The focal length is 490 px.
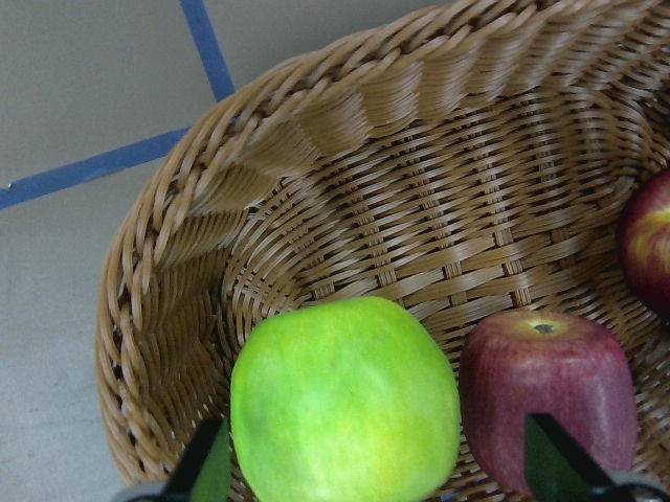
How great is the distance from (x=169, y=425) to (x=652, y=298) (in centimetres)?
22.2

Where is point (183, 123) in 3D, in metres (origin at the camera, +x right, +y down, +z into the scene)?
(-0.071, -0.059, 0.227)

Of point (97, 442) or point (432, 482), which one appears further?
point (97, 442)

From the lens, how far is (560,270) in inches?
10.29

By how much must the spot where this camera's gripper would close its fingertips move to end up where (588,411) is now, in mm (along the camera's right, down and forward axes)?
(86, 5, 29)

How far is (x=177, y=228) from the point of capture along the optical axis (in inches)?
6.91

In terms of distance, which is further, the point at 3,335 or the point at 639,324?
the point at 639,324

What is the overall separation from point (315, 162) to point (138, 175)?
83 millimetres

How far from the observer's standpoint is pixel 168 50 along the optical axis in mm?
220

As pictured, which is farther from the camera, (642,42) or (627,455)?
(642,42)

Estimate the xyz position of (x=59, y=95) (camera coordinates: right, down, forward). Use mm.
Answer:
(-124, -70, 217)

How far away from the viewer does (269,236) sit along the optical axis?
23.9cm

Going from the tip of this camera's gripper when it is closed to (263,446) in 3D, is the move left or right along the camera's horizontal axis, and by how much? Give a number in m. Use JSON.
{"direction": "left", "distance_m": 0.037}

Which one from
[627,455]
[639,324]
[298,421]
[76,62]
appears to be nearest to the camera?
[298,421]

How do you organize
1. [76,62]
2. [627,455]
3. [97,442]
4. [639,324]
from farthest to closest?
[639,324], [97,442], [76,62], [627,455]

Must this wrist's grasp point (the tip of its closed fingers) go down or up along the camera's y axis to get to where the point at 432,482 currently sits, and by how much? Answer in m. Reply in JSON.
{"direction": "down", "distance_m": 0.024}

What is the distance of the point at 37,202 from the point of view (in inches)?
8.79

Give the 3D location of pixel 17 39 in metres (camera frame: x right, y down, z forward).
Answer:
(-0.140, -0.093, 0.211)

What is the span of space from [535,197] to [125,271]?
198mm

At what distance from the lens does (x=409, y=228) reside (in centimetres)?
24.6

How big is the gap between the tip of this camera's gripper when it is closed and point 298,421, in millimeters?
25

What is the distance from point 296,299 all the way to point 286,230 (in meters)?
0.036

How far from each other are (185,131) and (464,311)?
16.5 centimetres

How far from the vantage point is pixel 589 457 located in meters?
0.117

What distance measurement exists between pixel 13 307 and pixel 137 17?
0.147 meters

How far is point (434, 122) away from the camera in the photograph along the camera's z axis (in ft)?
0.787

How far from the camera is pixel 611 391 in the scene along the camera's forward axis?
192 millimetres
